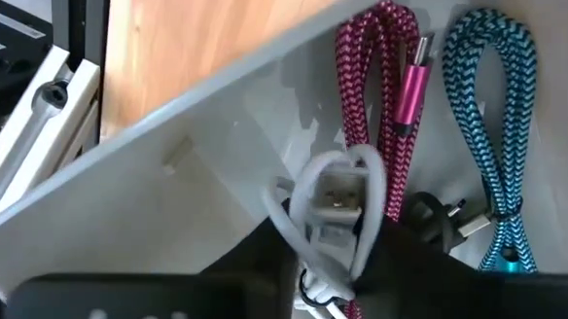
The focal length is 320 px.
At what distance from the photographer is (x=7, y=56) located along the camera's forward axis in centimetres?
24.5

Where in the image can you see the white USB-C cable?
(337,196)

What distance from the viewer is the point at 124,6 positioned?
0.361 ft

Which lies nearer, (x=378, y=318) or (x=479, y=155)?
(x=378, y=318)

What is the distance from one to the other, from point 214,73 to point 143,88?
0.033 metres

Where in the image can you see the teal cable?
[490,126]

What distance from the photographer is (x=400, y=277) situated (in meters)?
0.062

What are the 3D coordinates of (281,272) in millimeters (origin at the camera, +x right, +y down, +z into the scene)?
(-1, 26, 73)

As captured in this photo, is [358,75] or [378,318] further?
[358,75]

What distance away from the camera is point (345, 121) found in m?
0.109

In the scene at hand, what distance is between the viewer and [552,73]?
98mm

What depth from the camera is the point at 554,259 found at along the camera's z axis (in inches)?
5.60

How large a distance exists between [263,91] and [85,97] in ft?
0.239

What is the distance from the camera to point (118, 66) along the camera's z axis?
0.123 metres

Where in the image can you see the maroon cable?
(353, 76)

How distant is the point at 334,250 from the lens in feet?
0.290

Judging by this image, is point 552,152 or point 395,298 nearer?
point 395,298

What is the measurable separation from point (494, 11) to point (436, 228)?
3.30 inches

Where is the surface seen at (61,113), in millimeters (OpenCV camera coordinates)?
(-87, -18, 123)

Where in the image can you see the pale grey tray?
(199, 175)

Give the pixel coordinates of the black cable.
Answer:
(436, 214)

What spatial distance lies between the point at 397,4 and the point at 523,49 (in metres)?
0.041
